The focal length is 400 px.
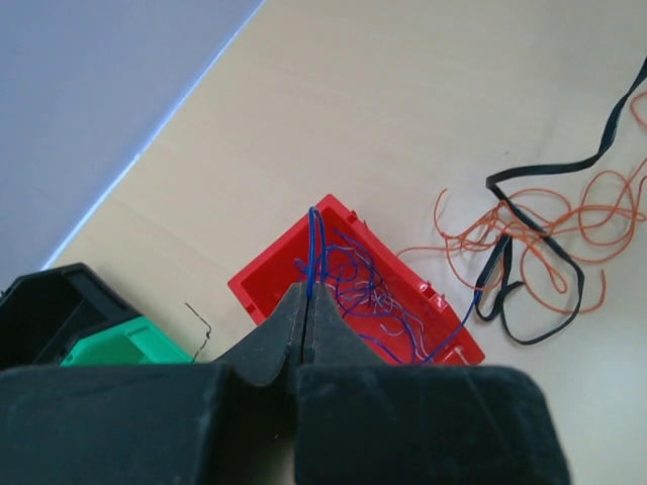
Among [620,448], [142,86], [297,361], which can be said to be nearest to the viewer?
[297,361]

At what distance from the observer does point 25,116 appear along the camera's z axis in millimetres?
423

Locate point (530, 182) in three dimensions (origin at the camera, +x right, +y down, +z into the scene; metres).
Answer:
(0.199, -0.064, 0.384)

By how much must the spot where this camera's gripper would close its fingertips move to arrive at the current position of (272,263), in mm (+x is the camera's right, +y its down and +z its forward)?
(-41, -3, 196)

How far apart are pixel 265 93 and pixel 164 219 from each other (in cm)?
21.1

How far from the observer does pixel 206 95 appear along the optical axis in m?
0.552

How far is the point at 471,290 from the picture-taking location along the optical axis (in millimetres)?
359

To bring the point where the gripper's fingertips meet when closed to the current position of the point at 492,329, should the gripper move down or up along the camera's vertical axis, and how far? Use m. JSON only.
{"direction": "down", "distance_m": 0.055}

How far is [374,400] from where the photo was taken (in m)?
0.031

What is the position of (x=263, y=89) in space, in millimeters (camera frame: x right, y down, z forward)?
(-84, -213, 528)

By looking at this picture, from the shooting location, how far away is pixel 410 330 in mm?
350

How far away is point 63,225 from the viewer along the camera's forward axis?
1.670ft

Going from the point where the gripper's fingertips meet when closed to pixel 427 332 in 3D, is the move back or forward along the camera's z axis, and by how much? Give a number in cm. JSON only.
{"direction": "forward", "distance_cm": 19.9}

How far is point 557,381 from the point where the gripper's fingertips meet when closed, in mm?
268

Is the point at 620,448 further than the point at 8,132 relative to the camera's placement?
No

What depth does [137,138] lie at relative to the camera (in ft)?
1.772

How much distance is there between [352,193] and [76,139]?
1.126ft

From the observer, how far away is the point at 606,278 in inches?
13.13

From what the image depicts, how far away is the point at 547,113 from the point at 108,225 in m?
0.531

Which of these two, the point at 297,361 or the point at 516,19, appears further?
the point at 516,19

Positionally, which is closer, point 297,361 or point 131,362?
point 297,361

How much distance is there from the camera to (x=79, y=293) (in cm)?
45.1

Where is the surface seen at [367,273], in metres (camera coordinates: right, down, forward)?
(0.039, 0.024, 0.382)

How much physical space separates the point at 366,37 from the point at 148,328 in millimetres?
442

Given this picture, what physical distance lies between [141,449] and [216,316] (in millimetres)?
403

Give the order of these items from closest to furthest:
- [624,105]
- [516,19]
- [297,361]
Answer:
[297,361] → [624,105] → [516,19]

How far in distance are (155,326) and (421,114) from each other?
14.43 inches
